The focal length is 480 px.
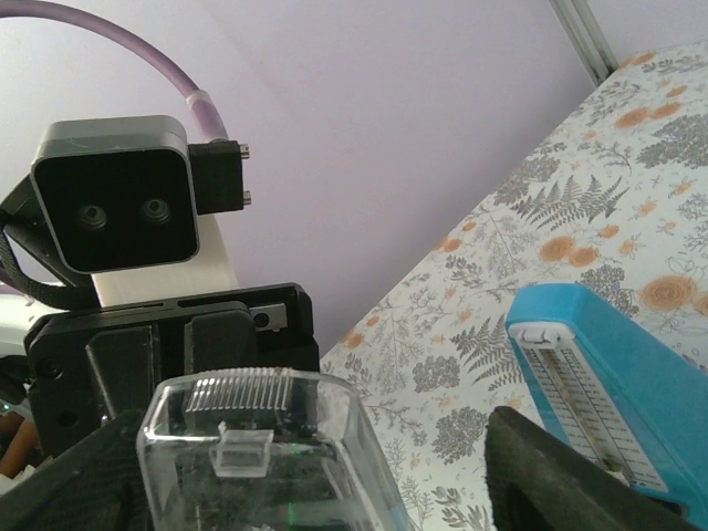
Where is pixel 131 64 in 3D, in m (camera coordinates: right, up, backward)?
(-0.293, 0.264, -0.601)

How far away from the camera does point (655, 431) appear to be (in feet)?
0.82

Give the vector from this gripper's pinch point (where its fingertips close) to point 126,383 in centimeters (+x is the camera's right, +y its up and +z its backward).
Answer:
(-5.7, 0.2, -3.2)

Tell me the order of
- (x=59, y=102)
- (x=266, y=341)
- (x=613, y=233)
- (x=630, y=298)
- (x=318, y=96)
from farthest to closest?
(x=318, y=96)
(x=59, y=102)
(x=613, y=233)
(x=630, y=298)
(x=266, y=341)

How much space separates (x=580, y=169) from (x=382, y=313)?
33.4 cm

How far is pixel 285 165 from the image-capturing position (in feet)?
2.32

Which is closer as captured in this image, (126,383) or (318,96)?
(126,383)

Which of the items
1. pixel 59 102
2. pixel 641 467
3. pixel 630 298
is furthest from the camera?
pixel 59 102

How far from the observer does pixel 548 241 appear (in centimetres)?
59.8

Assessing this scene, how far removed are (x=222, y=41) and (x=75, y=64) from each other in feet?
0.63

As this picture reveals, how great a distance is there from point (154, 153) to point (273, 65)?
23.40 inches

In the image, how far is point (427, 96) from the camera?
0.75m

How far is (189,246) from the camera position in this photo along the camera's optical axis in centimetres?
14.9

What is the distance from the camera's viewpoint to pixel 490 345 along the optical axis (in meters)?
0.54

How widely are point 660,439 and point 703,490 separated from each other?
0.04 meters

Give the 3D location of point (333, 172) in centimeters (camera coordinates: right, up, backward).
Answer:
(-3.3, 14.4, -73.4)

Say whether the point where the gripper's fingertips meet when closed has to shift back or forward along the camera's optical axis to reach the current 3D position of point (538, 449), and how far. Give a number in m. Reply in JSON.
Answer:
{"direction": "back", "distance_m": 0.022}

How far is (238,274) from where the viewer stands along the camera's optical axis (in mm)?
725

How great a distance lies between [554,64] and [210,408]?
88.6cm

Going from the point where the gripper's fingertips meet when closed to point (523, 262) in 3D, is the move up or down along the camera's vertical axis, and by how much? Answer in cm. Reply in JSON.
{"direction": "up", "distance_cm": 3.8}

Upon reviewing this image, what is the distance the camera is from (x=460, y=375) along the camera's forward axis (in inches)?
20.97

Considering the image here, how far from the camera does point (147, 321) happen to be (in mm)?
148

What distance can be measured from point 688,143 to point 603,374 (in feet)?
1.49

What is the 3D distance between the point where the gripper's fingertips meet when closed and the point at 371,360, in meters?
0.57

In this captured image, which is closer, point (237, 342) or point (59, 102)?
point (237, 342)

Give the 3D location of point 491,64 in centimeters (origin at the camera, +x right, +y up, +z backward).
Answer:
(21.7, 31.9, -77.6)

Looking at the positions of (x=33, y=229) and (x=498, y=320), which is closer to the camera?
(x=33, y=229)
